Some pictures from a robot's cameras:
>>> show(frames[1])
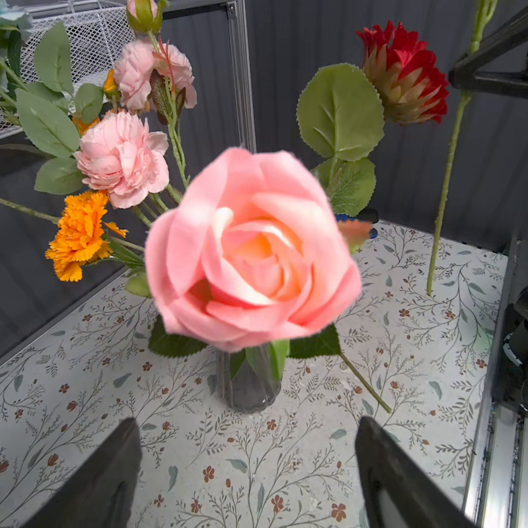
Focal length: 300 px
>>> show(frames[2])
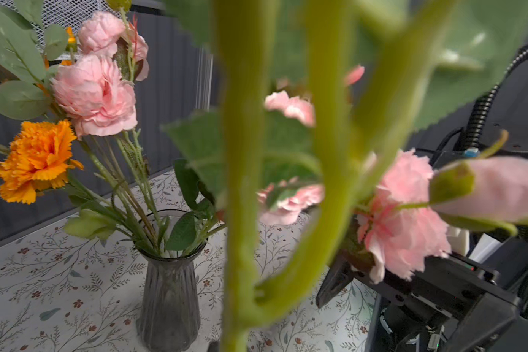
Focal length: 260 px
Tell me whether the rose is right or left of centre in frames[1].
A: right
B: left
B
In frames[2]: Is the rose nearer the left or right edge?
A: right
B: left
B
